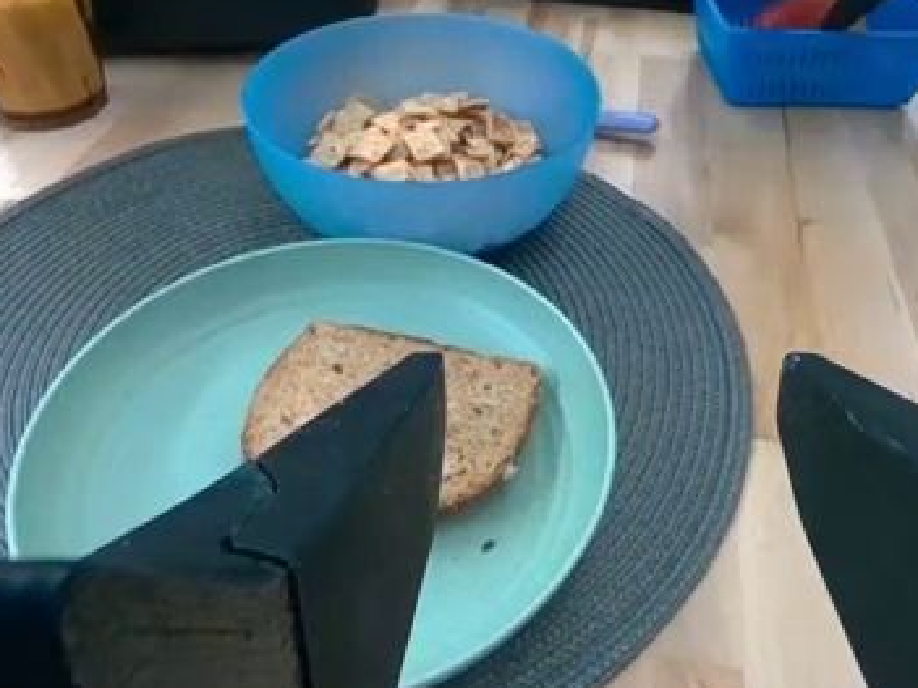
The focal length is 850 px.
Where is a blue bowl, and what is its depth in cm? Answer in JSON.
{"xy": [388, 58], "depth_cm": 48.0}
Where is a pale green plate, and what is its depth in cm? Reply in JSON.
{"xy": [132, 432], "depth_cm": 30.5}
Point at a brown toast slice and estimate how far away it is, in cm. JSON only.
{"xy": [341, 354], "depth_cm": 33.2}
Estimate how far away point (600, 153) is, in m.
0.500
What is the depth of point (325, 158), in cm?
43.1
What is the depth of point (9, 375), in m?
0.340
